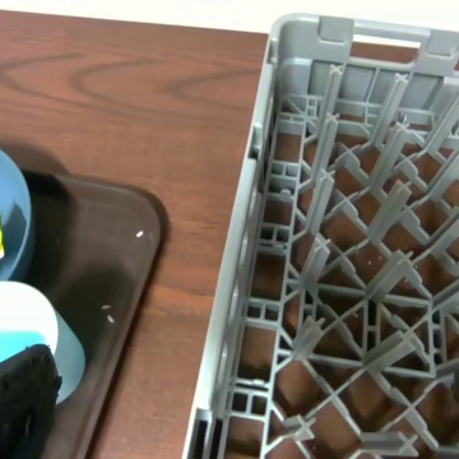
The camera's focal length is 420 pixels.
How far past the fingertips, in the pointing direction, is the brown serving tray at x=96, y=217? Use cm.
26.8 cm

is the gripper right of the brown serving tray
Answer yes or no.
yes

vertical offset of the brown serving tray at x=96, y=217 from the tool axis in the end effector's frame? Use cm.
7.4 cm down

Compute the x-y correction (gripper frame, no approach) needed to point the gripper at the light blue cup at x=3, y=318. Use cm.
16.1 cm to the left, 9.1 cm down

